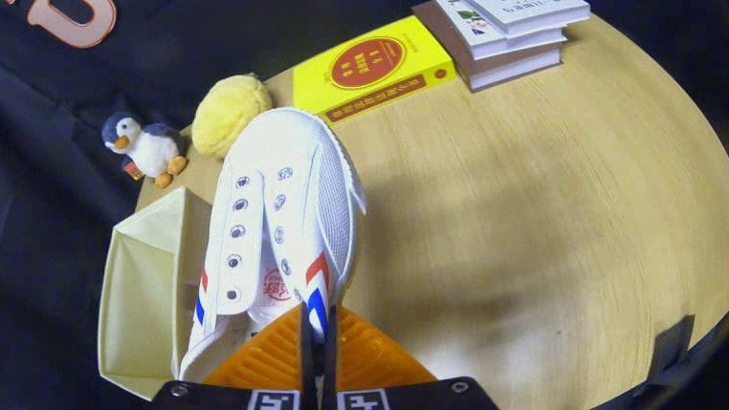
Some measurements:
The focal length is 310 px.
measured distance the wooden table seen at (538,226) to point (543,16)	30.5 cm
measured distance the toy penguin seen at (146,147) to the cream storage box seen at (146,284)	37.5 cm
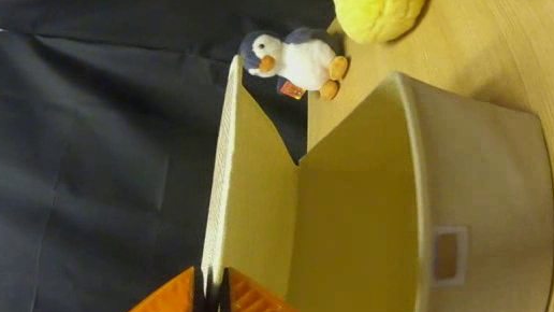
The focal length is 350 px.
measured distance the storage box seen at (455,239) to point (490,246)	3.1 cm
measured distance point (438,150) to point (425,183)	2.5 cm
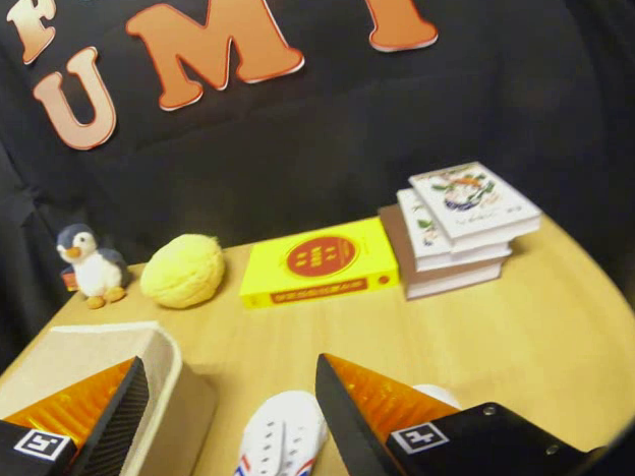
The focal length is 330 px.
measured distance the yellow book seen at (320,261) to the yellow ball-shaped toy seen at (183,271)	23.9 cm
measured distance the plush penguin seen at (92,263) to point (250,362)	47.7 cm
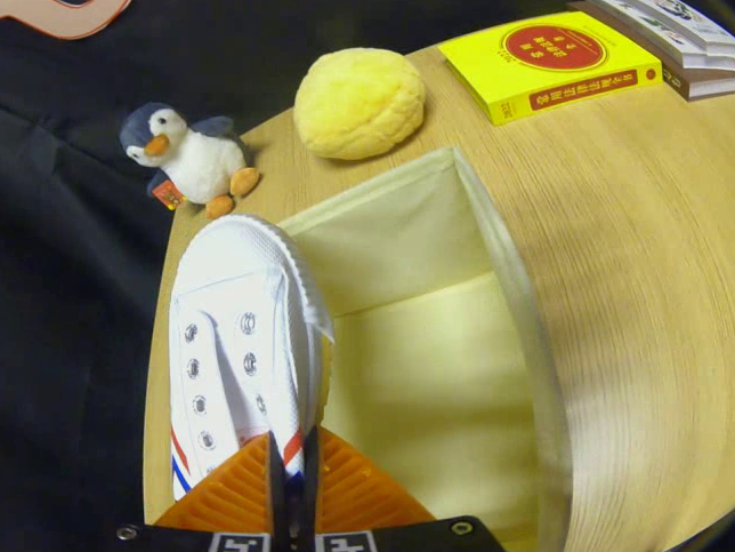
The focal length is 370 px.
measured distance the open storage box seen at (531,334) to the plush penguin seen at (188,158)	49.5 cm
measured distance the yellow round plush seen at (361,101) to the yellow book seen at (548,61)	24.3 cm
